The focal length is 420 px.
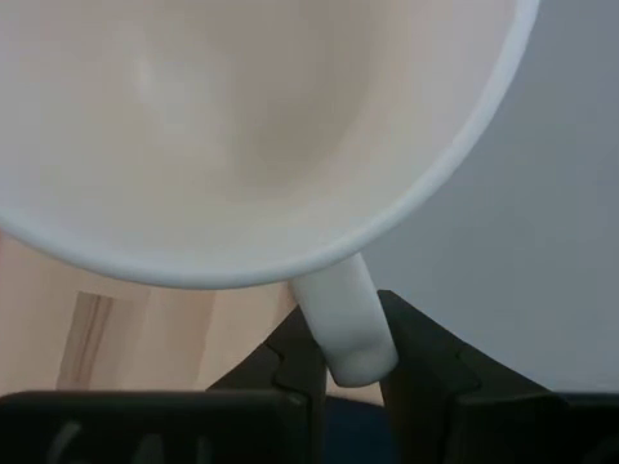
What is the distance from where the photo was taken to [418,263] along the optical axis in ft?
1.050

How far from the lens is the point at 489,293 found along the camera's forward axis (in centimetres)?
33.2

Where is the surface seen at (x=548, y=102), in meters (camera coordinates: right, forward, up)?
(0.198, 0.345, 0.107)

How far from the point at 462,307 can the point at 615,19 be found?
11.20 inches

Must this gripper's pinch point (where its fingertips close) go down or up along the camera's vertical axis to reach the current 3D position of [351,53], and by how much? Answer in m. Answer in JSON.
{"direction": "up", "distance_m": 0.061}

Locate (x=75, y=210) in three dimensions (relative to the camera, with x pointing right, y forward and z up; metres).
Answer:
(-0.035, 0.063, 0.003)

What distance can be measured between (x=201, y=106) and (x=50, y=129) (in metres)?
0.043

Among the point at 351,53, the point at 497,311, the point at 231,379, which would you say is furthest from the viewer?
the point at 497,311

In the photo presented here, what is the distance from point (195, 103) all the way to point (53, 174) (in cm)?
5.3

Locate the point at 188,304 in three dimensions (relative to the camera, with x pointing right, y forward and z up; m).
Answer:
(-0.083, 0.287, -0.050)

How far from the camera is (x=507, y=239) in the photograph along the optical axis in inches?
13.21

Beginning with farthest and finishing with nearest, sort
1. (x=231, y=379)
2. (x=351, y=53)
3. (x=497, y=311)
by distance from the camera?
(x=497, y=311) > (x=351, y=53) > (x=231, y=379)

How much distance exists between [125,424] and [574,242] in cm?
39.3

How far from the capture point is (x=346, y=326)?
0.077 metres

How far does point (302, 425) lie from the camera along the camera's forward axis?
0.171 ft

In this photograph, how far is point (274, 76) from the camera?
11.2 cm

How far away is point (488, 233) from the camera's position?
33.2 cm

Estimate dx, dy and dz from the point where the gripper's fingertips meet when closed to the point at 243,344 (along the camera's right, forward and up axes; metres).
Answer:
(-0.057, 0.185, -0.060)

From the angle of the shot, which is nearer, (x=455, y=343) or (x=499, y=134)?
(x=455, y=343)

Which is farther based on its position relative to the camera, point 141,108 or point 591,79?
point 591,79

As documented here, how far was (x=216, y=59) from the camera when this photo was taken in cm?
11.4

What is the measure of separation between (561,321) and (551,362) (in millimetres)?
35

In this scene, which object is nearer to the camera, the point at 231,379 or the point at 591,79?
the point at 231,379

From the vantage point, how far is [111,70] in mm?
103

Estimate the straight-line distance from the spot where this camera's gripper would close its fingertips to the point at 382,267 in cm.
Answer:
21.0

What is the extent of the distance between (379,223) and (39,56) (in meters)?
0.079

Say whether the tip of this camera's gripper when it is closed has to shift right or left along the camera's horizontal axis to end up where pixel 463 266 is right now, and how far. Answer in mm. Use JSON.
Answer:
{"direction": "right", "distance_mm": 110}
